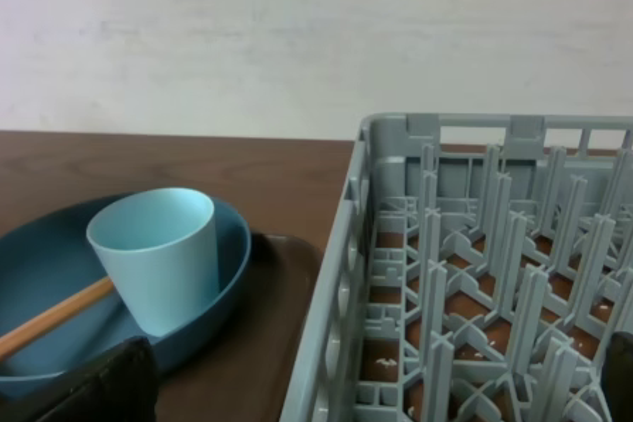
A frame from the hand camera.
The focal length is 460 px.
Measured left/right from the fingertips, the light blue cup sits 153 mm left.
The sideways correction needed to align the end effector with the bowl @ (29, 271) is 259 mm left.
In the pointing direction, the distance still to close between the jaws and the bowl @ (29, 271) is 219 mm.
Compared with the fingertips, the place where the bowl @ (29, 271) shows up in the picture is higher.
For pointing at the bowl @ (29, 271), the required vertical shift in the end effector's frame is down.
